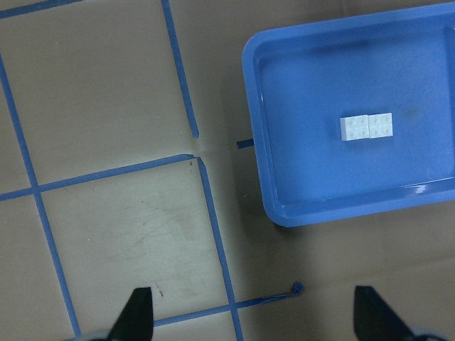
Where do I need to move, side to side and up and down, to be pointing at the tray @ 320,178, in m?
0.120 m right, 0.010 m up.

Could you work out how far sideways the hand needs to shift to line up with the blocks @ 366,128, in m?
0.176 m right.

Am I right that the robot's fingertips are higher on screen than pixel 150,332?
Yes.

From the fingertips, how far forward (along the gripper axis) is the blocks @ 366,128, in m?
0.312 m.

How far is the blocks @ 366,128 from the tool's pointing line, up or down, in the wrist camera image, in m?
0.084 m up.

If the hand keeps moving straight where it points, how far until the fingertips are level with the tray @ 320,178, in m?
0.330 m.

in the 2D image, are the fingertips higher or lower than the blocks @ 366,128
Lower.

